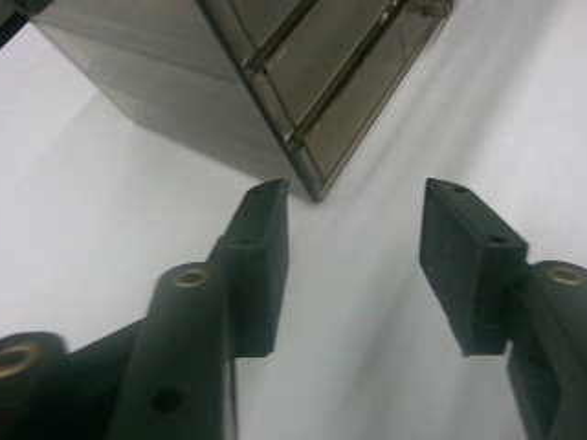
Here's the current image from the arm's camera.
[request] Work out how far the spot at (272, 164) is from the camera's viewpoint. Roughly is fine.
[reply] 6 inches
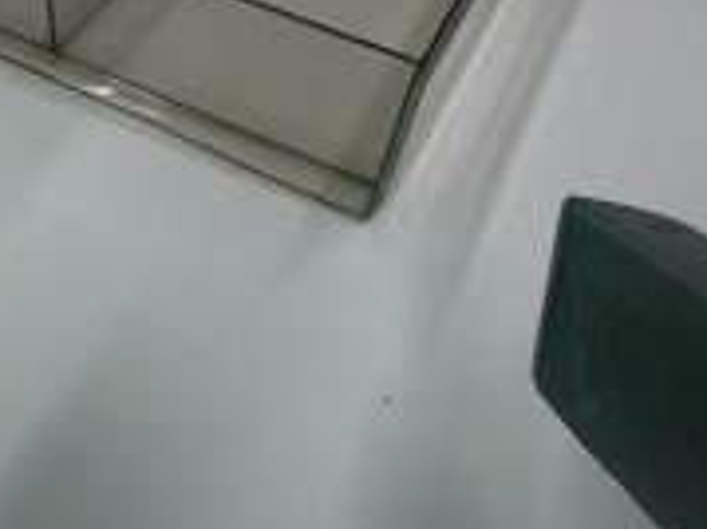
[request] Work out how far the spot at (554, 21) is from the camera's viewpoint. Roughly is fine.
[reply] 7 inches
